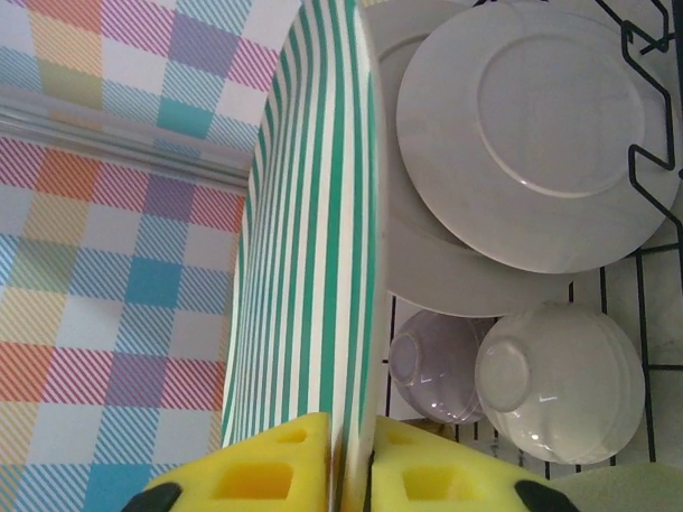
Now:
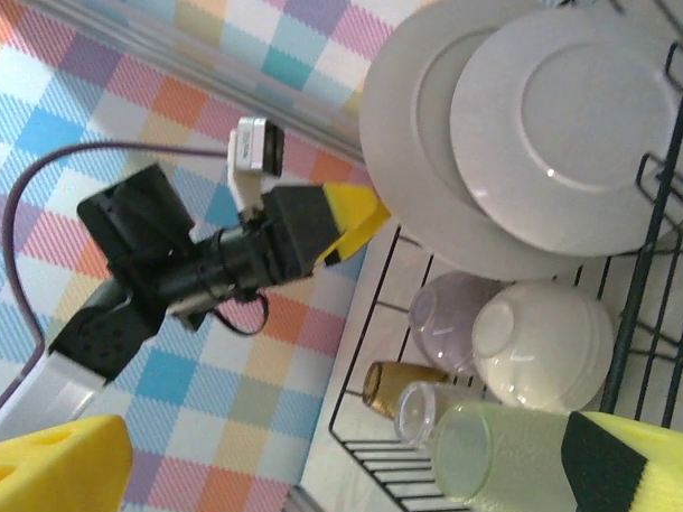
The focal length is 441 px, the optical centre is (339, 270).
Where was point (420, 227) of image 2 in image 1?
[393, 279]
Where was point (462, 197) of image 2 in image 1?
[431, 231]
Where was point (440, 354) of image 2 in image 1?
[434, 404]
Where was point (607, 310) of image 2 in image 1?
[619, 324]
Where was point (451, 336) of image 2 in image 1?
[445, 383]
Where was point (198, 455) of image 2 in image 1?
out of view
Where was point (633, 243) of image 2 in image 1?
[633, 246]
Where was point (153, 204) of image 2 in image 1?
moved
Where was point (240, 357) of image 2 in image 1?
[199, 446]
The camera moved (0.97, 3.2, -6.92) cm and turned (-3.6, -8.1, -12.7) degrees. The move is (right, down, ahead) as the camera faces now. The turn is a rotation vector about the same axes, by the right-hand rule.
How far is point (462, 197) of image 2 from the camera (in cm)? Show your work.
Match in image 1: (431, 231)
Lens distortion: small
Corrected for the turn = (431, 231) rotated by (3.6, 8.1, 12.7) degrees = (509, 230)
Shift in x = 509 - 462 = 47 px
Pixels from centre = 509 - 339 = 170 px
Depth = (focal length * move right - pixels from centre * move ahead) / shift = (441 * 0.97 - 170 * (-6.92)) / 47 = (427.77 - (-1176.4)) / 47 = 1604.17 / 47 = 34.1 cm
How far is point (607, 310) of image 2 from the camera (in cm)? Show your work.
Match in image 1: (619, 324)
Lens distortion: small
Corrected for the turn = (619, 324) rotated by (3.6, 8.1, 12.7) degrees = (693, 374)
Shift in x = 693 - 607 = 86 px
Pixels from centre = 693 - 339 = 354 px
Depth = (focal length * move right - pixels from centre * move ahead) / shift = (441 * 0.97 - 354 * (-6.92)) / 86 = (427.77 - (-2449.68)) / 86 = 2877.45 / 86 = 33.5 cm
